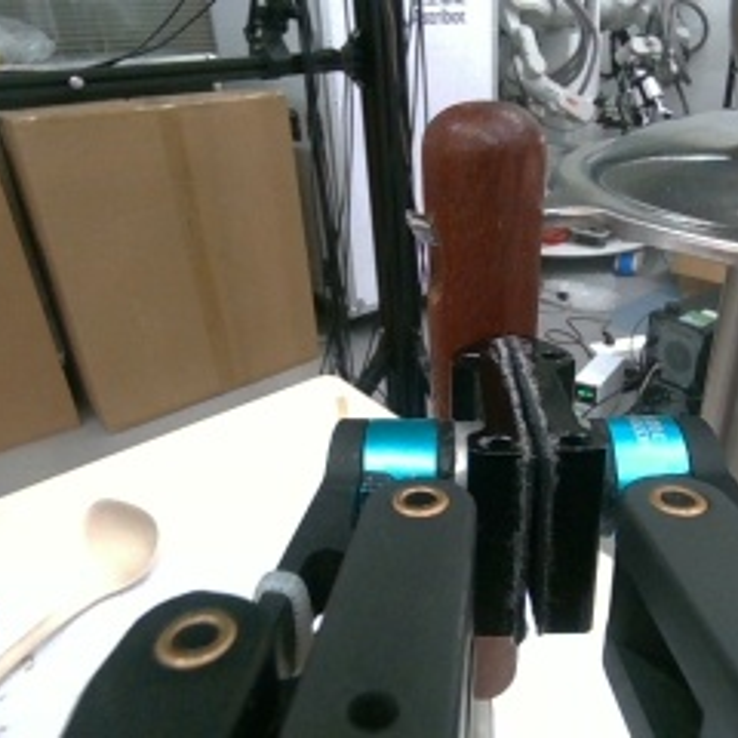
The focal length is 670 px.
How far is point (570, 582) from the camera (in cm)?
8.6
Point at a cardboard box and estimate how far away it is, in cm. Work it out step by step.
Position in the image: (152, 176)
Edges: (51, 272), (304, 239)
Size in the image = √((304 - 51)² + (272 - 239)²) = 255 px
Physical size ≈ 75.0 cm
Depth = focal length × physical size / size in the image = 670 × 75.0 / 255 = 197.1 cm
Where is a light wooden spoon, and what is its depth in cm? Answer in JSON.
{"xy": [118, 524], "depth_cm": 57.0}
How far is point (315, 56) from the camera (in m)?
1.355
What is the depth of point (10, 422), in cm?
190.0
